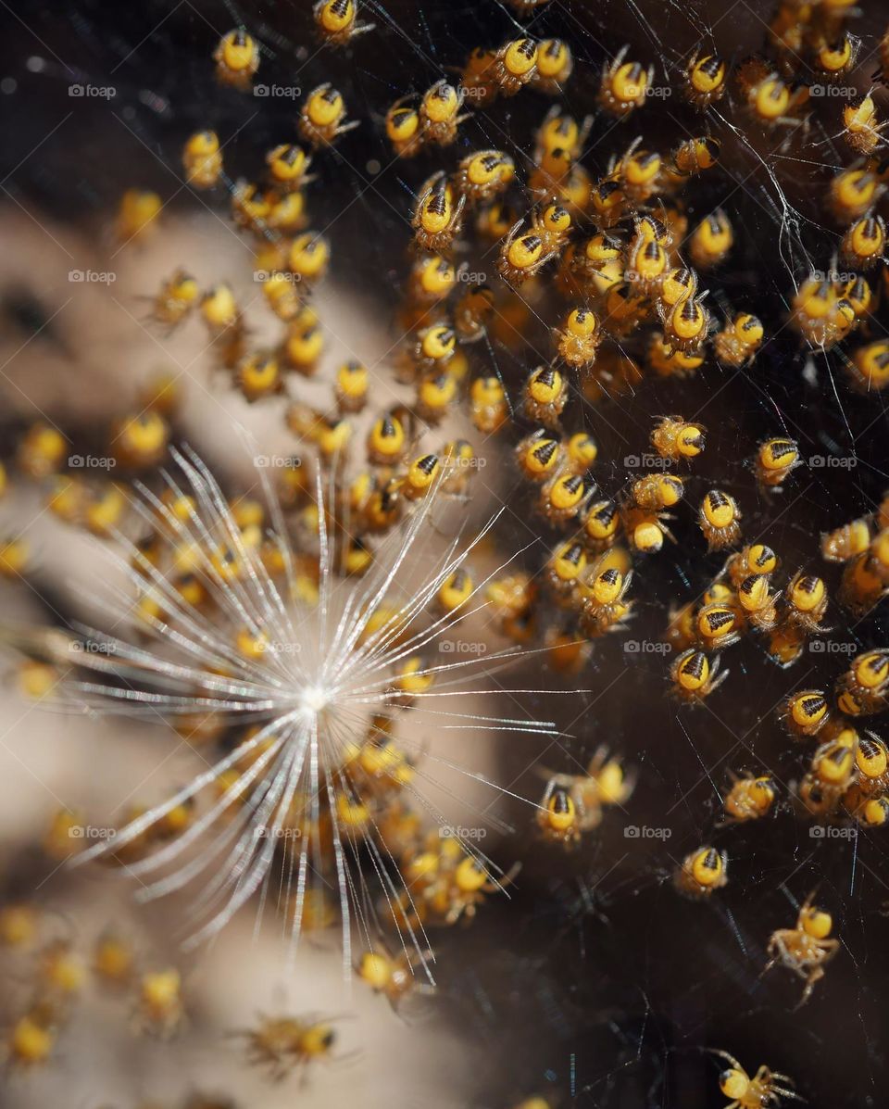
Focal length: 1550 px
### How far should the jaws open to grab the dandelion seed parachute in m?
The dandelion seed parachute: about 0.014 m.

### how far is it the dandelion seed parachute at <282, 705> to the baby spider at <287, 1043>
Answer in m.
Straight line: 0.010 m.

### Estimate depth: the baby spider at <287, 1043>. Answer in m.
About 0.043 m.

